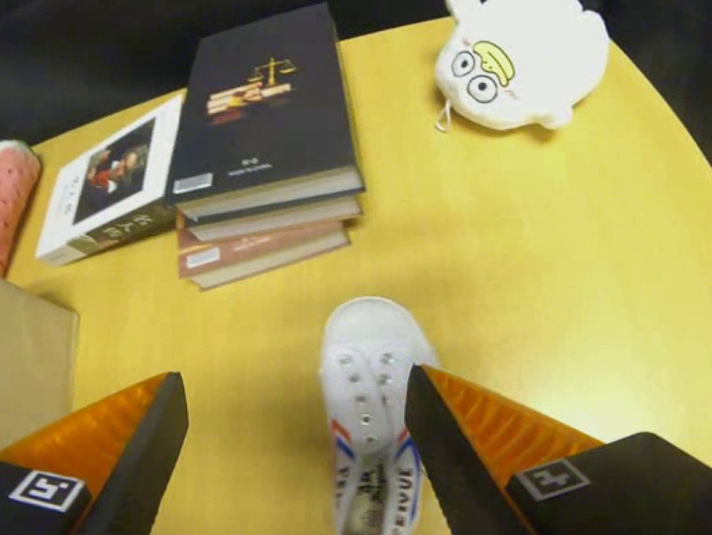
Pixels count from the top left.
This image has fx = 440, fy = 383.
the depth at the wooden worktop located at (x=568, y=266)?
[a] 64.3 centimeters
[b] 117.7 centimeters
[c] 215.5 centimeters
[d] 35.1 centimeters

d

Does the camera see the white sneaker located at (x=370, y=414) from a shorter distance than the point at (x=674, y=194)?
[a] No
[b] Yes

b

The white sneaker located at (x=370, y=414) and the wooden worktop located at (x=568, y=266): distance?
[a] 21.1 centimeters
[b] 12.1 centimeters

a

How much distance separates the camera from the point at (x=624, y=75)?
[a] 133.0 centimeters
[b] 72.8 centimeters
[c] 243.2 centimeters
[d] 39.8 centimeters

d

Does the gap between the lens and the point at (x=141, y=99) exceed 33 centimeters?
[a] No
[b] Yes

b

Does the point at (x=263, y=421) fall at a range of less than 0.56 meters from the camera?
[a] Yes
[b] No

a

